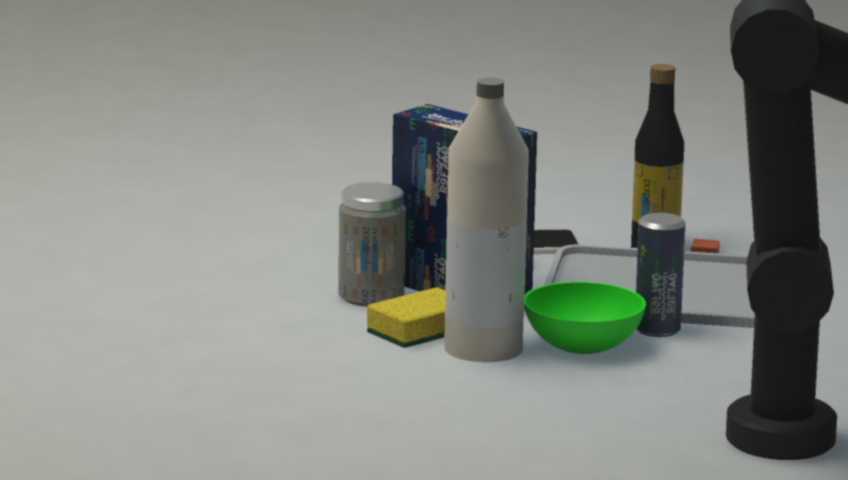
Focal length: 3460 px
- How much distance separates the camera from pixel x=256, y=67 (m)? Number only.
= 4.99
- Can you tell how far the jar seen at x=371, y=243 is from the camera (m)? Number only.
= 3.98
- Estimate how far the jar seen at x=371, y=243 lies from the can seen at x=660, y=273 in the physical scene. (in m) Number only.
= 0.34
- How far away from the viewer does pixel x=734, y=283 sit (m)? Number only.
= 4.10
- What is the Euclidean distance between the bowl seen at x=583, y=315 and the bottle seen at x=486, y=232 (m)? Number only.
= 0.21
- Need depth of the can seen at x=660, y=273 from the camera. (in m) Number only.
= 3.90
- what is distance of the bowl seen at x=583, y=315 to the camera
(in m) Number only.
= 3.94
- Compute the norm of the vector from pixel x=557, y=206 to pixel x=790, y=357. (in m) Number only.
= 0.87
